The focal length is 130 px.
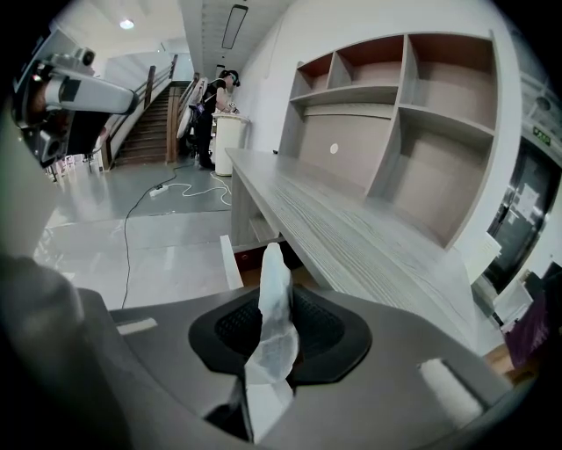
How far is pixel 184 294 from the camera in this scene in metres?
0.576

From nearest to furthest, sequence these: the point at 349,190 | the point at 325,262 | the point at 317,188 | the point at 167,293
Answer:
the point at 325,262 < the point at 317,188 < the point at 349,190 < the point at 167,293

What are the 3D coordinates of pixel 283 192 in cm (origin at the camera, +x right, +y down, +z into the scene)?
(0.2, -4.6, 21.4)

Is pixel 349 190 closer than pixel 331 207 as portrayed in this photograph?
No

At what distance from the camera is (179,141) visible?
6.960 feet

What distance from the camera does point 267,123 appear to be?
1178 mm

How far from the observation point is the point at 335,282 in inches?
3.35

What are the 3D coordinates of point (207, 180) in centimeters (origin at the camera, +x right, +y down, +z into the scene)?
(-83.6, -45.9, 134.9)

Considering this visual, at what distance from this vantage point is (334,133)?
0.545 metres

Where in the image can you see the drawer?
(235,260)

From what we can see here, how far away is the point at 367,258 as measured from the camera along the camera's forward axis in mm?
112

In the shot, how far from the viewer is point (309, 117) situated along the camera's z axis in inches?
25.99

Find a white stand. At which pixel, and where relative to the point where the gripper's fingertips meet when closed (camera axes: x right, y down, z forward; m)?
(230, 134), offset (-0.602, -1.078, 1.249)

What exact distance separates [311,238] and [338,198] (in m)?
0.171

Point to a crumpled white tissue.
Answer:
(273,326)

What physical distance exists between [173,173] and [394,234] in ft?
6.966

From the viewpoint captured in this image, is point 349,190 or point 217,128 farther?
point 217,128

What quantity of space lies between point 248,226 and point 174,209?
0.555 metres

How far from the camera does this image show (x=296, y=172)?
1.278ft

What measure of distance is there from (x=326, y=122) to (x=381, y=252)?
0.709m
